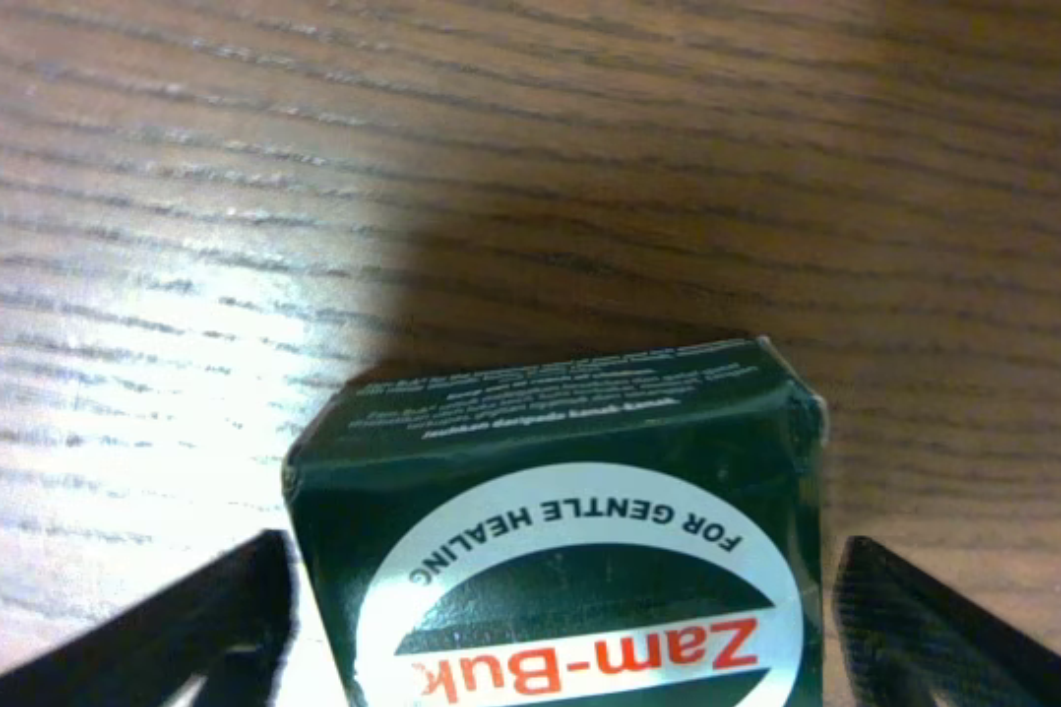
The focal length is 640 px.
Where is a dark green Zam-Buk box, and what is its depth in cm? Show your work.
Pixel: (556, 513)
Edges: (294, 523), (817, 523)
Size in pixels = 817 − 294 = 523 px
True size ≈ 5.8 cm
Depth = focal length × true size / size in pixels = 640 × 5.8 / 523 = 7.1 cm
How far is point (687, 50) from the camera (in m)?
0.083
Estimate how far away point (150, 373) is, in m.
0.094
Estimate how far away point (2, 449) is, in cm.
9.7
